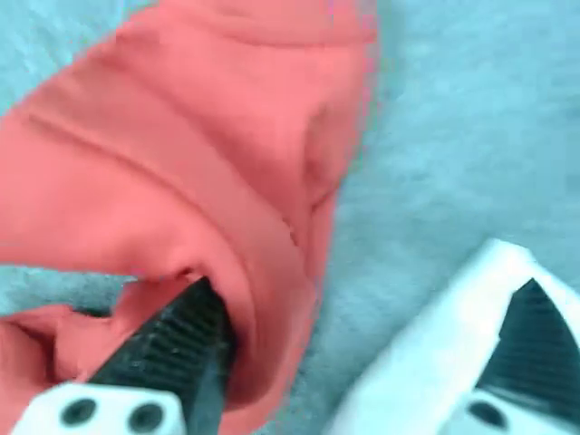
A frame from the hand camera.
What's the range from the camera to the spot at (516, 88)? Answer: 15.7 cm
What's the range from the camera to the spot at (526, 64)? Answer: 15.4 cm
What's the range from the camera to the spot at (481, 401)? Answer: 7.2 cm
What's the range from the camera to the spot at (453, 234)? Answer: 17.9 cm
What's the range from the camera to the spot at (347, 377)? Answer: 20.4 cm
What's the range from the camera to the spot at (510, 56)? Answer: 15.3 cm
